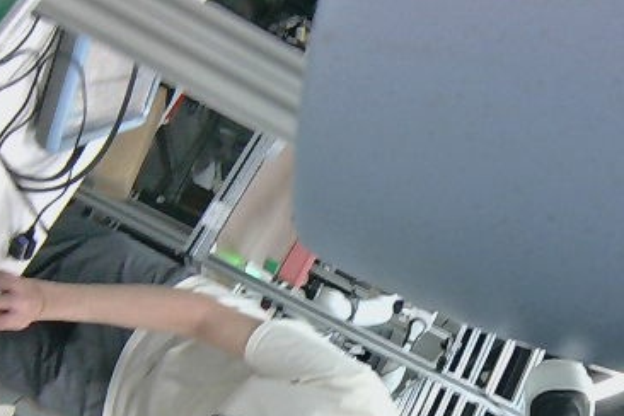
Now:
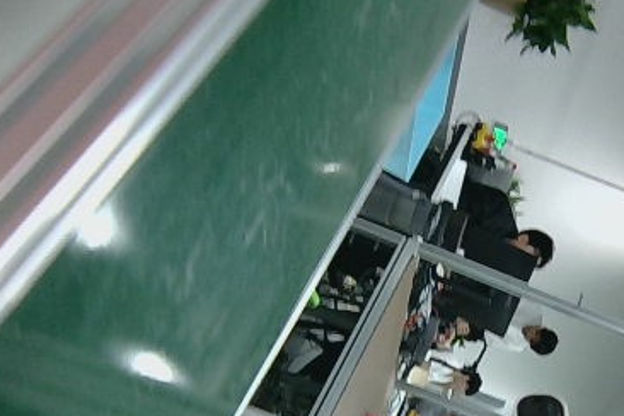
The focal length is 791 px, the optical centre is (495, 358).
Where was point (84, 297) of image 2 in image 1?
out of view
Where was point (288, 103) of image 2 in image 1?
out of view
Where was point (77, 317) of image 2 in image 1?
out of view
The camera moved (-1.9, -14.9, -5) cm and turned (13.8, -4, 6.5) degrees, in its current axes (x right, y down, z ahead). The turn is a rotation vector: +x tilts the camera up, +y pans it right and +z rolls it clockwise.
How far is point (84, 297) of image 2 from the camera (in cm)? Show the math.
In image 1: out of view, so can't triangulate
Estimated depth ~ 28.1 cm
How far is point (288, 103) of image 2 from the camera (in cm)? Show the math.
In image 1: out of view, so can't triangulate
Estimated depth ~ 38.9 cm
